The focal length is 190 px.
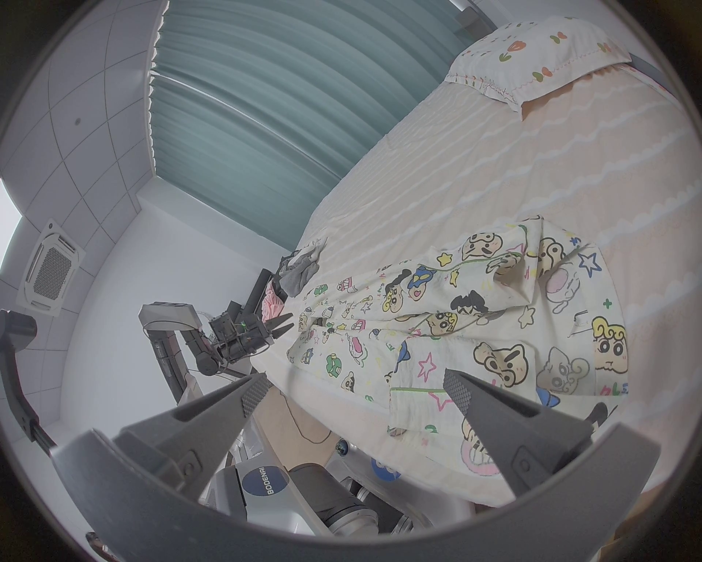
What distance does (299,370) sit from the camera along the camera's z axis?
47.0 cm

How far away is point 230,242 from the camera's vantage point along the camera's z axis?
8.064ft

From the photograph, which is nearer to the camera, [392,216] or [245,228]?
[392,216]

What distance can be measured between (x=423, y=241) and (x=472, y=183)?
135 millimetres

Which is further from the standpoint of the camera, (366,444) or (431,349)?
(366,444)

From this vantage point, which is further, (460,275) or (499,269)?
(460,275)

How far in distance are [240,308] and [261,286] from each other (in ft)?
1.437

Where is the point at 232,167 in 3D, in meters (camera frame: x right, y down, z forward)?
(-1.308, -1.270, 1.694)

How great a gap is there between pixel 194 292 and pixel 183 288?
0.560ft

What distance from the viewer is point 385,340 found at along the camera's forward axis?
0.785ft

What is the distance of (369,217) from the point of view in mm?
559

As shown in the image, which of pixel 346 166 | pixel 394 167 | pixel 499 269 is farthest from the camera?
pixel 346 166

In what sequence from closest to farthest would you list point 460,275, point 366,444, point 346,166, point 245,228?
point 460,275 < point 366,444 < point 346,166 < point 245,228

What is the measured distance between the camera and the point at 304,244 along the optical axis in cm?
128.0

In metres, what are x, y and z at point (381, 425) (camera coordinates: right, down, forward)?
(0.041, 0.186, 0.209)

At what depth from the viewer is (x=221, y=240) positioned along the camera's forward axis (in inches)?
93.69

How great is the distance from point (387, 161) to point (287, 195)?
158.7 cm

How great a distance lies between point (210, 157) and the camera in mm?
1590

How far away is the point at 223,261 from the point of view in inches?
93.81

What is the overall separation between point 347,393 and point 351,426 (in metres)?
0.054

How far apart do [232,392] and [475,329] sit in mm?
216

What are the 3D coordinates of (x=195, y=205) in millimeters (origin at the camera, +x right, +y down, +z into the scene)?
(-2293, -1127, 2202)

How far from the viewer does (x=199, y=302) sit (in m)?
2.160
